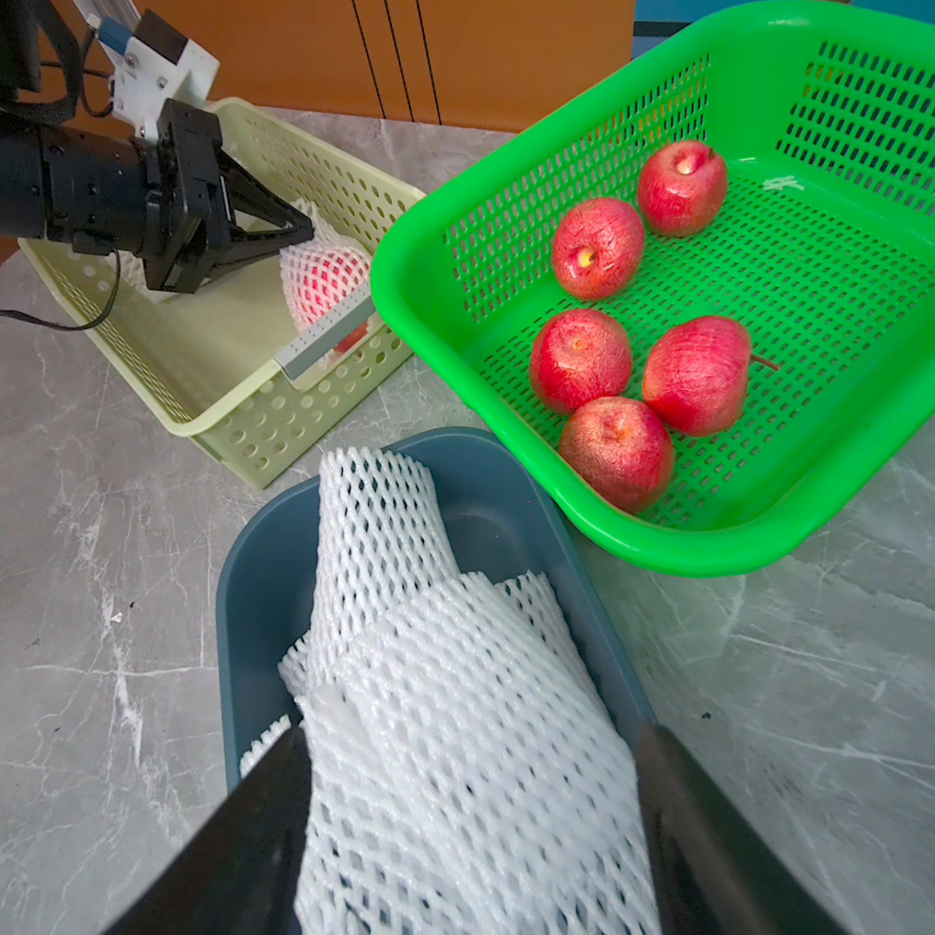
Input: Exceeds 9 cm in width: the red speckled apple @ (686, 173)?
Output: No
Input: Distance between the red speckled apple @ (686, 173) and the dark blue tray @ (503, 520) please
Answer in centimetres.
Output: 26.1 cm
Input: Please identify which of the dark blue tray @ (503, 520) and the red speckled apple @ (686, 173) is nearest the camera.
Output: The dark blue tray
